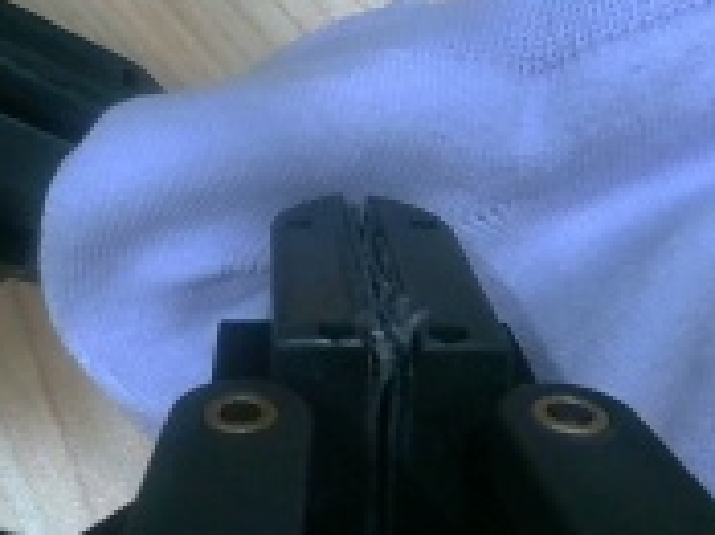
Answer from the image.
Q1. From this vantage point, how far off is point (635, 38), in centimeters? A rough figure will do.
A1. 9 cm.

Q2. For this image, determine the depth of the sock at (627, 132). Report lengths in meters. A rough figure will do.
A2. 0.09 m.

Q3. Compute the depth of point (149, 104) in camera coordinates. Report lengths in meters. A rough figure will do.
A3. 0.09 m.

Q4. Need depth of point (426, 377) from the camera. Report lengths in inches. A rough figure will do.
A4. 3 in.

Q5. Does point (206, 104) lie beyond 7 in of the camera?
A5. No.

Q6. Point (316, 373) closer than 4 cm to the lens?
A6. No.

